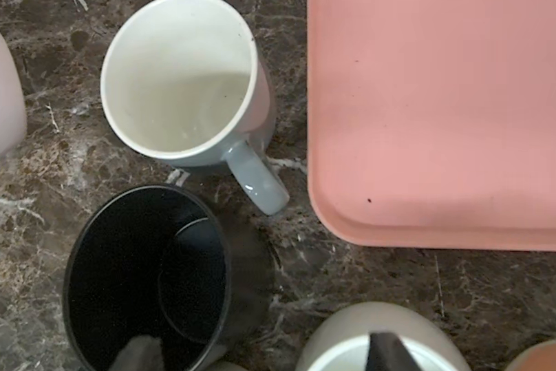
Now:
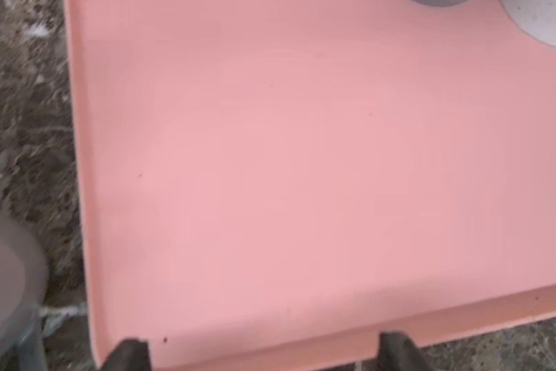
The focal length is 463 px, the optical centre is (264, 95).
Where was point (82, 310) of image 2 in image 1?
[298, 162]
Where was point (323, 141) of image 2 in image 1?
[542, 50]
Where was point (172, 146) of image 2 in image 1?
[389, 39]
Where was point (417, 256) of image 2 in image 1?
out of view
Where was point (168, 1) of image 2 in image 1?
out of view
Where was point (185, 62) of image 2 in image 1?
out of view
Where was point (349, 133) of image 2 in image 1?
out of view
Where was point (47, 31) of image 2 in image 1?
out of view
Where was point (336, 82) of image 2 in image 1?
out of view
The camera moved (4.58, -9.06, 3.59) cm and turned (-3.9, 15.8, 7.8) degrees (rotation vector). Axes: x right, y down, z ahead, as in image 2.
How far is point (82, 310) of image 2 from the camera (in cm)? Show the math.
Same point in image 1: (298, 162)
Lens distortion: small, but non-square pixels can throw off triangulation
Depth ≈ 26.3 cm
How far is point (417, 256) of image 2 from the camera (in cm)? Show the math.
Same point in image 1: out of view, so can't triangulate
Depth ≈ 26.8 cm
